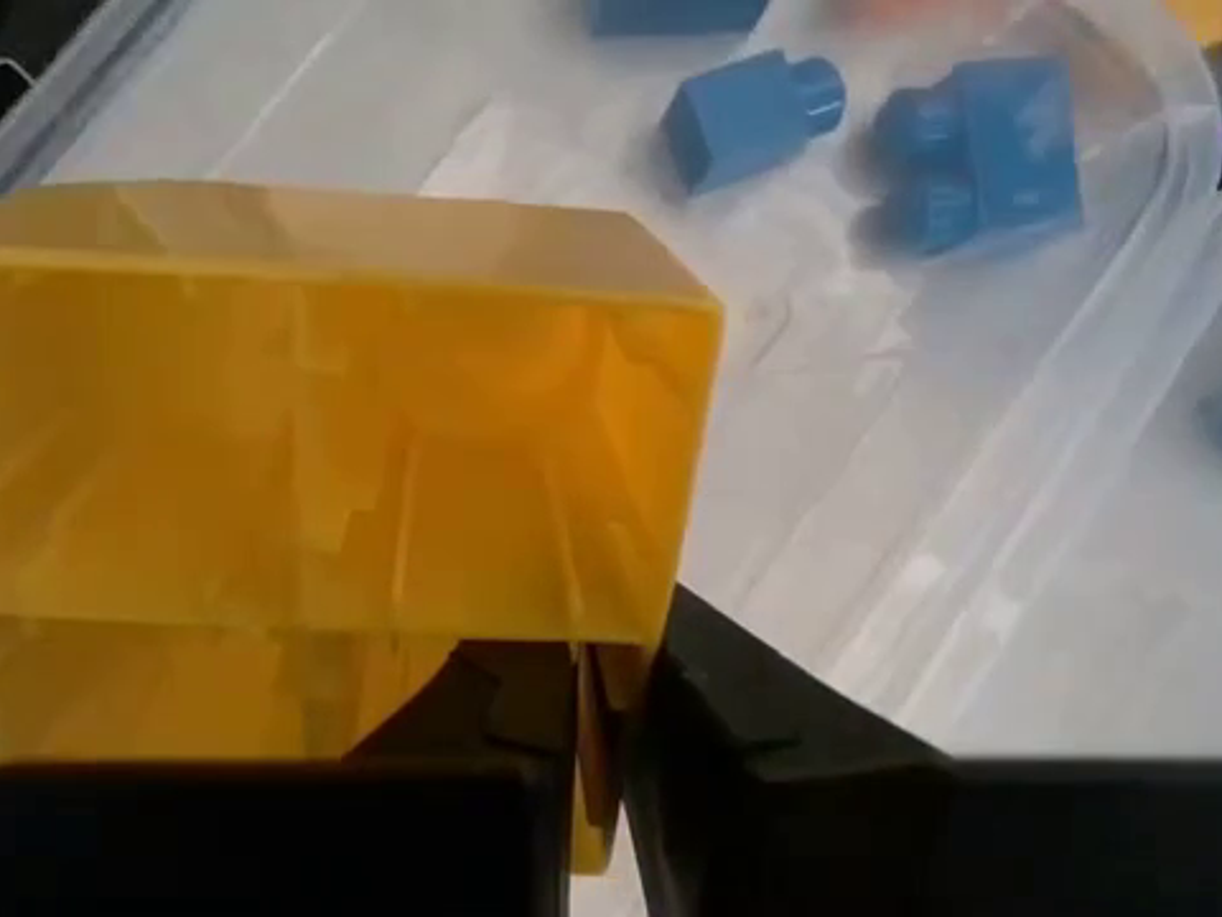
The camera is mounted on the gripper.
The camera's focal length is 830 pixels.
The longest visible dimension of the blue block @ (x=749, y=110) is 6.4 centimeters.
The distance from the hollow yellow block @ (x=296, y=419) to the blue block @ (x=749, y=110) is 26.4 centimeters.
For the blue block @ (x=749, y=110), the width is 3.7 centimeters.
